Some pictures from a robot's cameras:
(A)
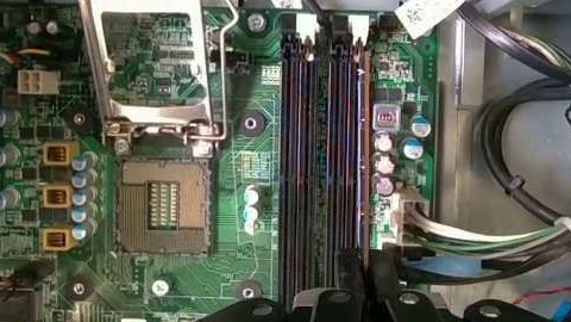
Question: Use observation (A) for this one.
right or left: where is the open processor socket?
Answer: left

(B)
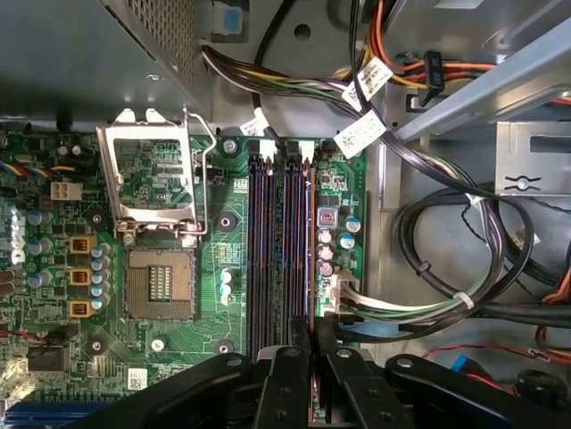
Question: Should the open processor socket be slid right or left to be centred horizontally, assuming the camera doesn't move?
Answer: right

